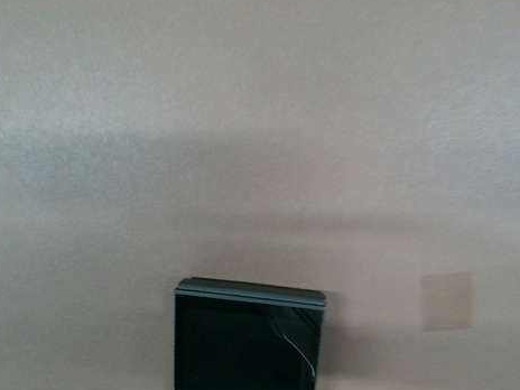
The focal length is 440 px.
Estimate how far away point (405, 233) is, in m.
0.204
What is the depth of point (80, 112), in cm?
20.0
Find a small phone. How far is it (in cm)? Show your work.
Position in the image: (247, 337)
Opposite edges: (175, 355), (316, 372)
Apparent size = sqrt((316 - 175)**2 + (372 - 355)**2) = 142 px
Real size ~ 7.0 cm
Depth = focal length * real size / apparent size = 440 * 7.0 / 142 = 21.7 cm
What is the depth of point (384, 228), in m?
0.204
